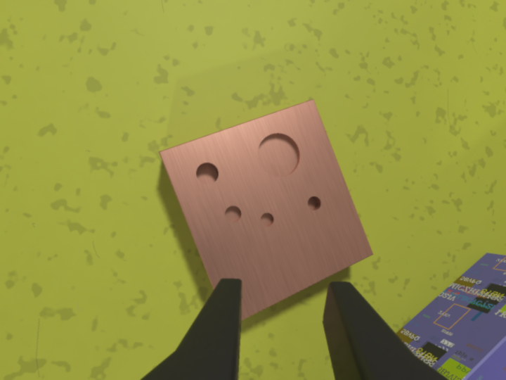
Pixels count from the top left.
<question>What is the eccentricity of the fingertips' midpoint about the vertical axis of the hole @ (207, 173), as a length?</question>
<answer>About 5 centimeters</answer>
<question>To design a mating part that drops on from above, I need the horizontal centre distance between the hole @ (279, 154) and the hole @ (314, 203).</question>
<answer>About 3 centimeters</answer>
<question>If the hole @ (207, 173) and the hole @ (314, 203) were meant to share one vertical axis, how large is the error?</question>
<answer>About 6 centimeters</answer>
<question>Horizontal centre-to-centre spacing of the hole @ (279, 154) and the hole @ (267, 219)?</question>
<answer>About 3 centimeters</answer>
